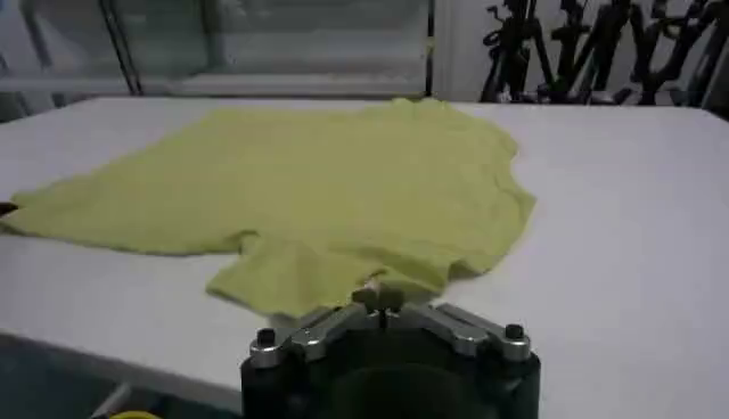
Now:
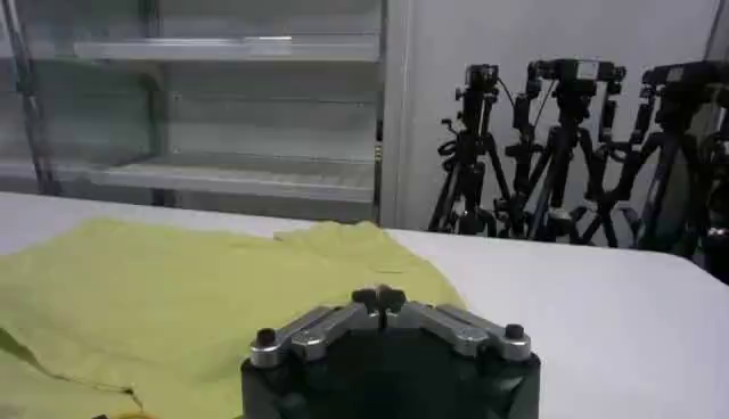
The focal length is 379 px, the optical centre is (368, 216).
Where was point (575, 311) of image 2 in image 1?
[597, 144]
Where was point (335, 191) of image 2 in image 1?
[388, 86]
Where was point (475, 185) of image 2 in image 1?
[519, 72]
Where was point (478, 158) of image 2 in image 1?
[524, 44]
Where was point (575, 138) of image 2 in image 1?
[626, 16]
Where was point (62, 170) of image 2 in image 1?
[148, 83]
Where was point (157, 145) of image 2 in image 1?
[214, 55]
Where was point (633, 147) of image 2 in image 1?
[690, 21]
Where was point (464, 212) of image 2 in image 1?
[508, 98]
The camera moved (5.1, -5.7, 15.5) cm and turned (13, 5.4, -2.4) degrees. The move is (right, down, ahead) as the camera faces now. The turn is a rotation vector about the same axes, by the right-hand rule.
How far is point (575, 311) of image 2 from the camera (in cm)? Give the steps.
In image 1: (597, 144)
Lens distortion: small
Corrected for the turn = (597, 144) rotated by (-13, -5.4, 2.4) degrees = (549, 241)
Disparity in y = 241 − 311 = -70 px
Pixels from centre = 241 − 216 = 25 px
Depth = (focal length × move down − pixels from centre × move ahead) / disparity = (379 × (-5.7) − 25 × 15.5) / (-70) = (-2160.3 − 387.5) / (-70) = -2547.8 / (-70) = 36.4 cm
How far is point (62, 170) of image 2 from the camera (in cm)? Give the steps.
In image 1: (148, 83)
Lens distortion: small
Corrected for the turn = (148, 83) rotated by (-13, -5.4, 2.4) degrees = (116, 159)
Disparity in x = 116 − 62 = 54 px
Pixels from centre = 116 − 368 = -252 px
Depth = (focal length × move right − pixels from centre × move ahead) / disparity = (379 × 5.1 − (-252) × 15.5) / 54 = (1932.9 − (-3906)) / 54 = 5838.9 / 54 = 108.1 cm
